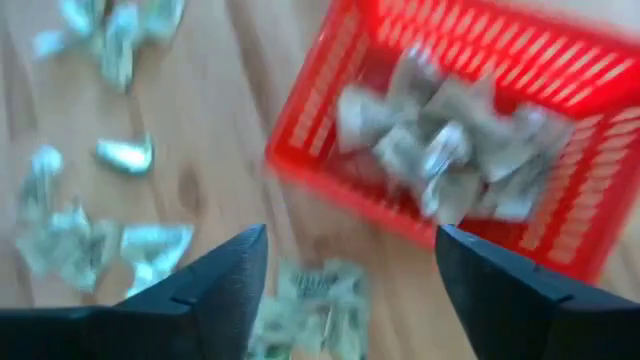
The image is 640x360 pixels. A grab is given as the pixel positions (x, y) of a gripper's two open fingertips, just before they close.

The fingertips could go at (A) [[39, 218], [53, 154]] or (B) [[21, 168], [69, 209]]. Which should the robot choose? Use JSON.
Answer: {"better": "B", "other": "slips"}

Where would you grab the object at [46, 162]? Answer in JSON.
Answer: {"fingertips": [[21, 163], [76, 201]]}

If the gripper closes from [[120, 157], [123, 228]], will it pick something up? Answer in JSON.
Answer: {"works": false, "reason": "finger_hits_object"}

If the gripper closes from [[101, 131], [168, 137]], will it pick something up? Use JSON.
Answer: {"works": false, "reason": "misses"}

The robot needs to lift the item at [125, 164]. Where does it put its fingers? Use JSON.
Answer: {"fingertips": [[131, 131], [131, 187]]}

